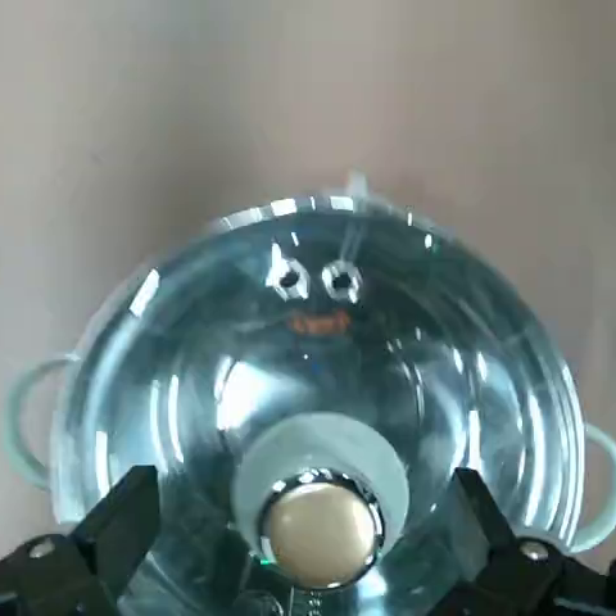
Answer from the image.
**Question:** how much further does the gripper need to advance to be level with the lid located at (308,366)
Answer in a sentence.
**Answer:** Projected onto the approach axis, the distance from the fingertips to the lid located at (308,366) comes to 85 mm.

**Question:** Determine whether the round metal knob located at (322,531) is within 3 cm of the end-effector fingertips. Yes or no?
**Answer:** yes

